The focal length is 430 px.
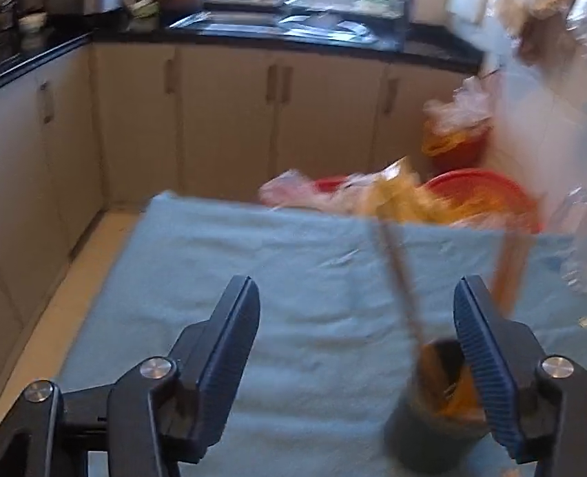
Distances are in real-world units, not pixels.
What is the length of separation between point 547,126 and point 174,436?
109.2cm

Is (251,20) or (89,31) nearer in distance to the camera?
(89,31)

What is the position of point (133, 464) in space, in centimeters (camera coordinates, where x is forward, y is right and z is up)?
(6.2, -2.9, -4.0)

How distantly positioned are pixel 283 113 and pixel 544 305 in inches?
46.29

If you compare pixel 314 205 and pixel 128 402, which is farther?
pixel 314 205

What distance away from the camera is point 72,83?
125.4cm

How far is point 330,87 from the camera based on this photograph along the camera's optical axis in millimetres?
1387

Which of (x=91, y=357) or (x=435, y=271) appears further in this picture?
(x=435, y=271)

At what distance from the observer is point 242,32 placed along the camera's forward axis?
4.360 ft

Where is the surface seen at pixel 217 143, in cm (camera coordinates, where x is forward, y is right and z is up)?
(154.2, -28.9, 34.6)

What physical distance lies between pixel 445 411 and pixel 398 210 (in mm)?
622

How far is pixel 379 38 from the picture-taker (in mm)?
1448

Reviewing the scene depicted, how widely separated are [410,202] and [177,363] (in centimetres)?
85.0

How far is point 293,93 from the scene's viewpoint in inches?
55.41

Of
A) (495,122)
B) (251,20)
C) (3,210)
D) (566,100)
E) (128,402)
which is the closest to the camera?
(128,402)

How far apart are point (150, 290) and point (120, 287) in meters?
0.036

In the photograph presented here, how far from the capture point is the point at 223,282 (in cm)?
47.7

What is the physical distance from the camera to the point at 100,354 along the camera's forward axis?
37.5 cm

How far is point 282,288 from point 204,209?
7.13 inches

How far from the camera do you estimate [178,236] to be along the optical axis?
1.753 ft

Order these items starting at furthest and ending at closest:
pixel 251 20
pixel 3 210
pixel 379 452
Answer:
1. pixel 251 20
2. pixel 3 210
3. pixel 379 452

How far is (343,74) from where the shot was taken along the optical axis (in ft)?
4.451

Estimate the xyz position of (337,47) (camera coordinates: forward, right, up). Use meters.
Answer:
(1.301, 0.137, 0.633)
